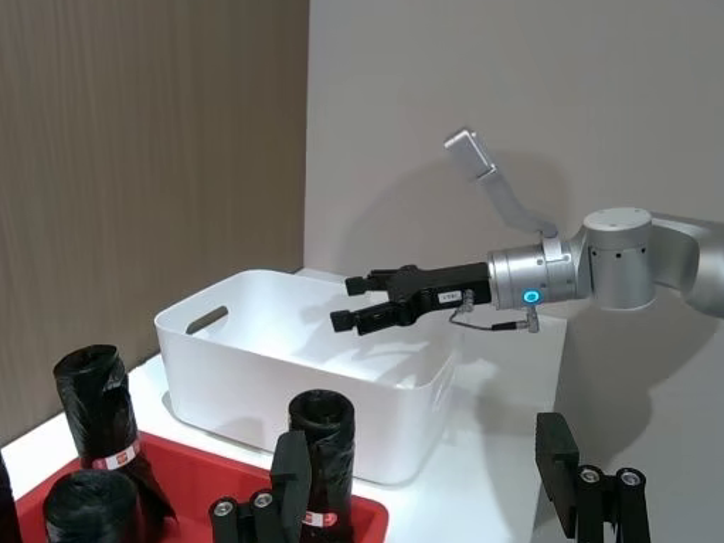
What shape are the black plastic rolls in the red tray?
They are cylindrical.
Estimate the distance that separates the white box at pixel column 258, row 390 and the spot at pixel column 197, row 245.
30.6 centimetres
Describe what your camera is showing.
A silver robot arm with a black gripper reaches over a white bin on a white table, with a red tray holding black plastic rolls in front and the black fingers of my own gripper at the bottom edge.
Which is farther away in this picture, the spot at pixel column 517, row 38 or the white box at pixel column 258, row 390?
the spot at pixel column 517, row 38
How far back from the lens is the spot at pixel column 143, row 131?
64.8 centimetres
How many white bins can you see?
There is one white bin.
